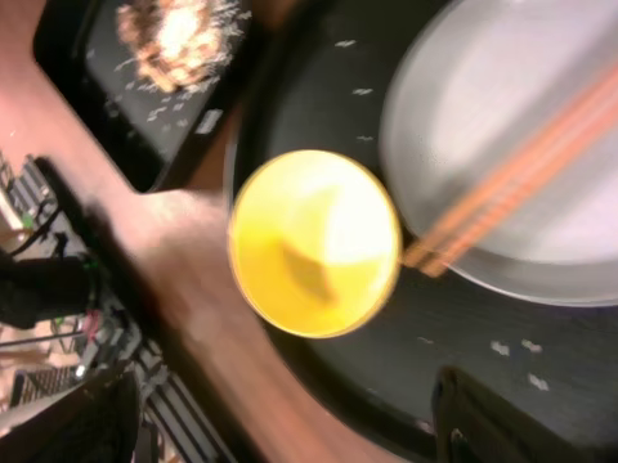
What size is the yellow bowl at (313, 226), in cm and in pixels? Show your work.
Physical size ≈ 12.0 cm
Edge pixels: (315, 151), (315, 337)
Size in the image = 337 - 151 = 186 px
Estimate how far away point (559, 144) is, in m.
0.21
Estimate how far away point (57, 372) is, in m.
1.68
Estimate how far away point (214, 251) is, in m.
0.38
